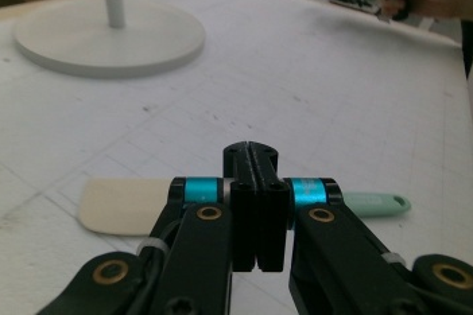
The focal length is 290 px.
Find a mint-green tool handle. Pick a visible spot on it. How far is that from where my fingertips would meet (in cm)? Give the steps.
Where the fingertips would meet: pixel (244, 172), depth ≈ 11.4 cm
Mint-green tool handle: pixel (369, 203), depth ≈ 18.9 cm
Ahead = object depth − fingertip depth = 18.9 − 11.4 = 7.5 cm
Right of the fingertips ≈ 8.8 cm
Down from the fingertips ≈ 2.5 cm
Distance = √(ahead² + right² + down²) = √(7.5² + 8.8² + 2.5²) = 11.8 cm
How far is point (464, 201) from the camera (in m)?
0.21
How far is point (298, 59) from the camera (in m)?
0.36
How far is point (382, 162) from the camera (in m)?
0.23
